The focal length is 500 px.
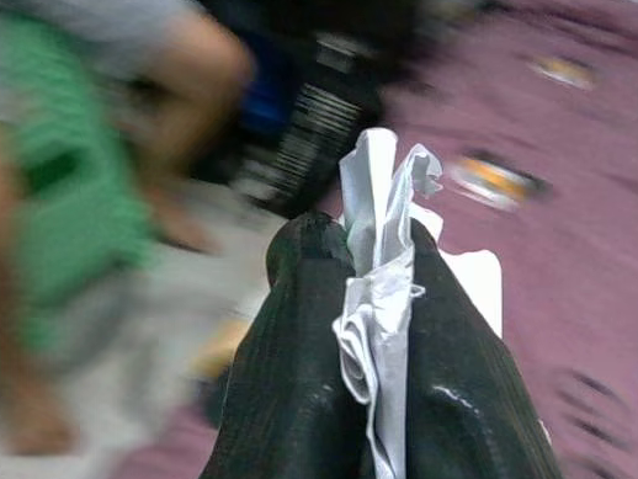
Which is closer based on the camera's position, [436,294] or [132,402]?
[436,294]

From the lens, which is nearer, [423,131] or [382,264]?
[382,264]

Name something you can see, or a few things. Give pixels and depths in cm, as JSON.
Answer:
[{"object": "white crumpled paper", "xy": [382, 244], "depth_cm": 7.8}]

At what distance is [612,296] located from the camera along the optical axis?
0.520 meters

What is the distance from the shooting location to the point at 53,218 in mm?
865

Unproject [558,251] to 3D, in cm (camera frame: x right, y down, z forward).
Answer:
(27.0, 1.4, 57.0)

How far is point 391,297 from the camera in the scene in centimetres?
6.5

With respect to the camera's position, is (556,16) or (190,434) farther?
(556,16)

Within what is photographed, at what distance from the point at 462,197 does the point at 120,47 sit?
612 mm

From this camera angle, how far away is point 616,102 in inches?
34.36

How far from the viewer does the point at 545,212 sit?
2.056ft

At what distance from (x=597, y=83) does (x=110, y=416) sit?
1.061m

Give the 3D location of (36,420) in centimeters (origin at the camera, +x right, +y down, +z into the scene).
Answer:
(-46.6, 29.8, 84.0)

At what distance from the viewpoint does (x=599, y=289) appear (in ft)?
1.724

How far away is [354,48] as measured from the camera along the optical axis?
102.0 centimetres

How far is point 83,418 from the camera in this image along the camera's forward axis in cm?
87.8

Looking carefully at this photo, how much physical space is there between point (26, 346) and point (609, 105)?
1.053 metres

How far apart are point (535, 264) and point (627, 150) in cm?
36.5
